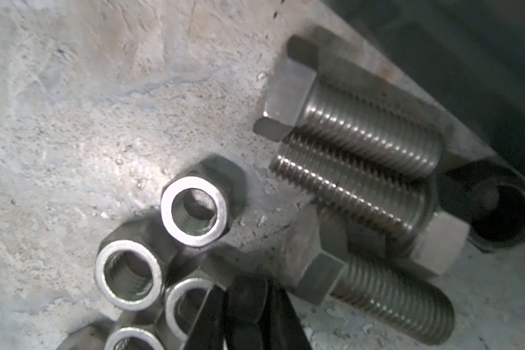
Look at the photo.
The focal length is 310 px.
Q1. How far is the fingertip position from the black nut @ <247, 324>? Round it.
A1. About 1 cm straight-line.

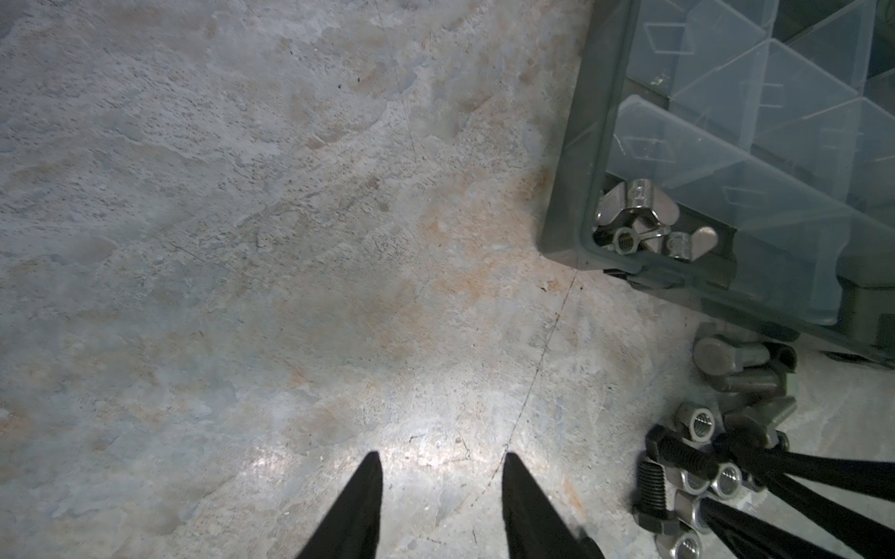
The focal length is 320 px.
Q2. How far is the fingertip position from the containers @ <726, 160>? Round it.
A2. About 20 cm straight-line.

